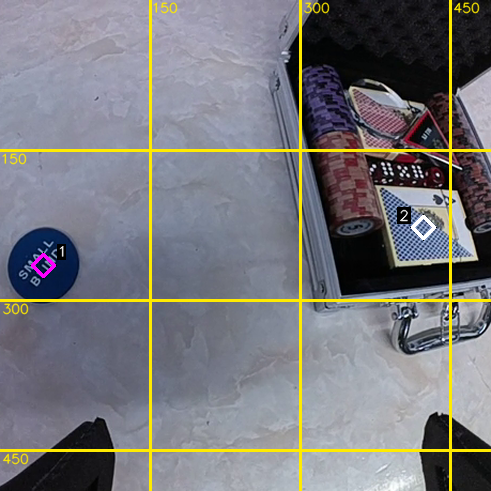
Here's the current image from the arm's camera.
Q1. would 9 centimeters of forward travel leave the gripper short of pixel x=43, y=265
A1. Yes.

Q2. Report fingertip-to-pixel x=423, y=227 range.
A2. Approximately 22.5 centimeters.

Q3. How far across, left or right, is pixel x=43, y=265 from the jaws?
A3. 13.7 centimeters left.

